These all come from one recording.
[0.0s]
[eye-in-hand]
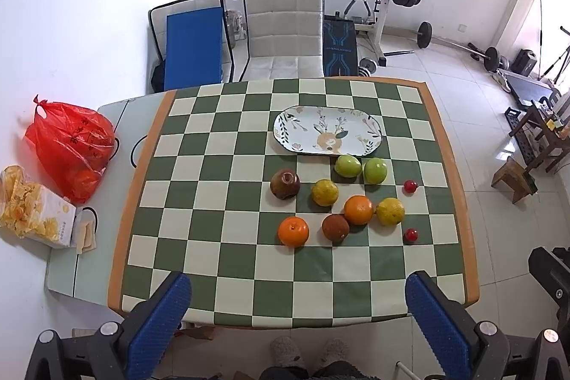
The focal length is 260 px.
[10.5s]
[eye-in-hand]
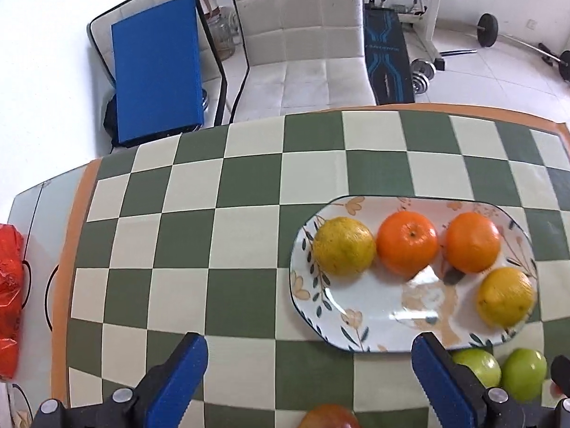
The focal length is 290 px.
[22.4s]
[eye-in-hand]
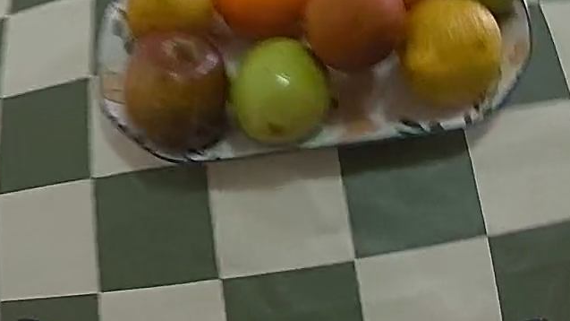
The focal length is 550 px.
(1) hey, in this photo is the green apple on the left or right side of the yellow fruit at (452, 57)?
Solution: Left
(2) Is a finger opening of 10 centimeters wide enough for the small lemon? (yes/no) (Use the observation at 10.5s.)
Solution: Yes
